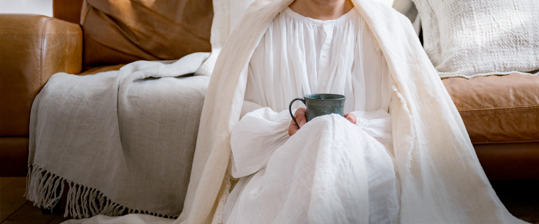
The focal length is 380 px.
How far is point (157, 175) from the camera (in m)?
1.19
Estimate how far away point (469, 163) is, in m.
0.91
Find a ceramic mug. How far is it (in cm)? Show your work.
Location: (321, 105)
Edge pixels: (288, 108), (344, 102)
Span in pixels = sqrt((344 - 288)**2 + (108 - 102)**2) = 56 px
Physical span ~ 12.0 cm
Depth = focal length * physical span / span in pixels = 380 * 12.0 / 56 = 81.4 cm
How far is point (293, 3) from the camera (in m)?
1.12
